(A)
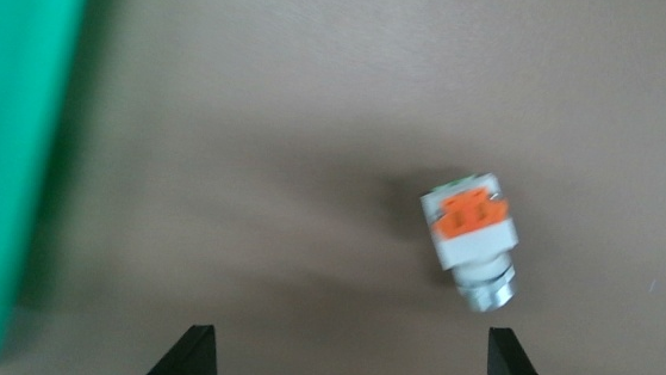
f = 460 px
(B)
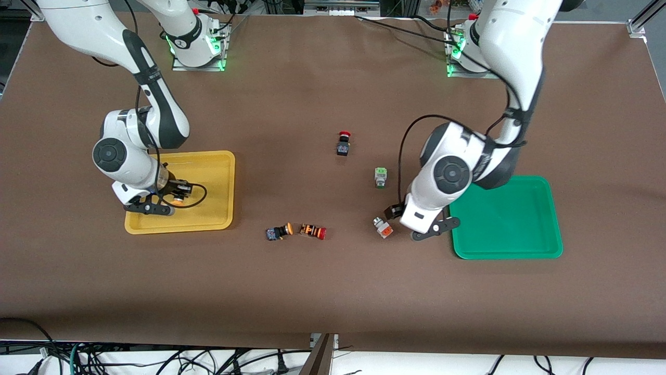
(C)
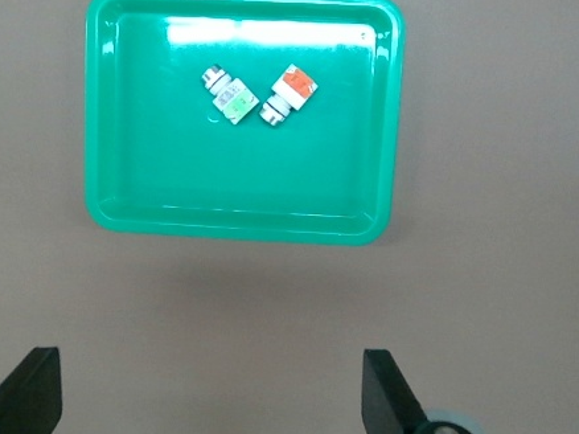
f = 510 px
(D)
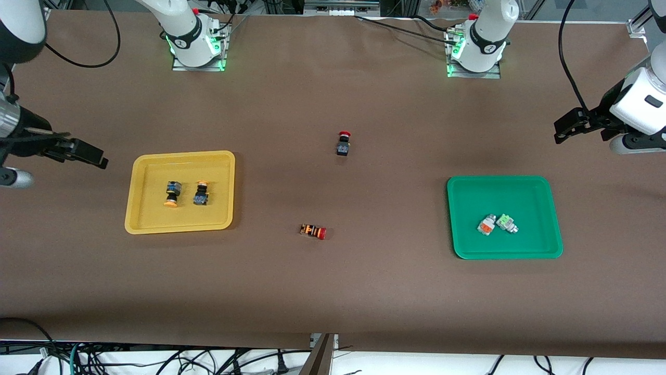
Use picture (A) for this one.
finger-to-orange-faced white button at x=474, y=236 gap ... 9.5cm.
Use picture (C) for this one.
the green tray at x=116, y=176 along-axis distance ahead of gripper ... 42.2cm.
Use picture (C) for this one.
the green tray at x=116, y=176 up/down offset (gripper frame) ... 1.5cm up.
